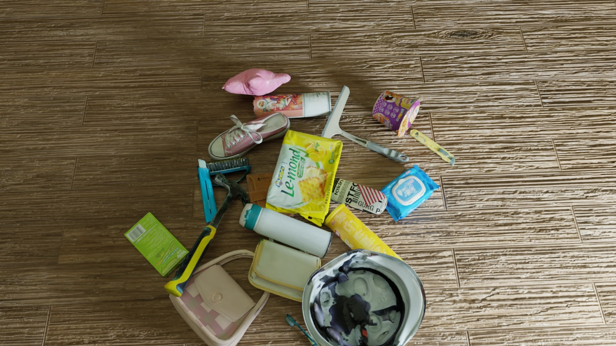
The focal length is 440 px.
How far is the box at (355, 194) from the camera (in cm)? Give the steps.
Edges: (332, 188), (386, 205)
Physical size across the line of sight ≈ 14.5 cm
Size in the image = √((386 - 332)² + (205 - 188)²) = 57 px
Distance = focal length · physical size / size in the image = 440 · 14.5 / 57 = 111.9 cm
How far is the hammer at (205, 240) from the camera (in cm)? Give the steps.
Edges: (233, 181), (180, 296)
Physical size across the line of sight ≈ 30.8 cm
Size in the image = √((233 - 180)² + (296 - 181)²) = 127 px
Distance = focal length · physical size / size in the image = 440 · 30.8 / 127 = 106.7 cm
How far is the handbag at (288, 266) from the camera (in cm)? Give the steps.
Edges: (256, 245), (319, 267)
Physical size across the line of sight ≈ 16.3 cm
Size in the image = √((319 - 256)² + (267 - 245)²) = 67 px
Distance = focal length · physical size / size in the image = 440 · 16.3 / 67 = 107.0 cm
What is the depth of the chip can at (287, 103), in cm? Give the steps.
Edges: (253, 108), (331, 103)
Physical size across the line of sight ≈ 21.9 cm
Size in the image = √((331 - 253)² + (108 - 103)²) = 78 px
Distance = focal length · physical size / size in the image = 440 · 21.9 / 78 = 123.5 cm
